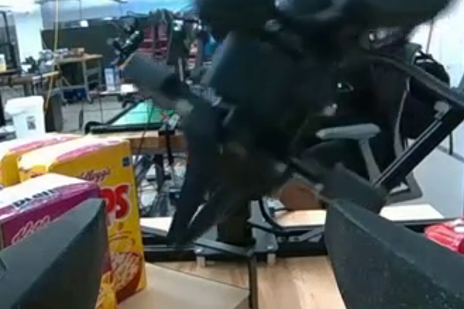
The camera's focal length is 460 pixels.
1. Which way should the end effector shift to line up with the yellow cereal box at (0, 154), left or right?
Left.
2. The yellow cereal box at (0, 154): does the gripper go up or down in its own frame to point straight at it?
Down.
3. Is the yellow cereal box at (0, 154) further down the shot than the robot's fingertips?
No.
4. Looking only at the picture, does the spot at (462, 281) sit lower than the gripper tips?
Yes.
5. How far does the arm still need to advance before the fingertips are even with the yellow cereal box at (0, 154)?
0.212 meters.
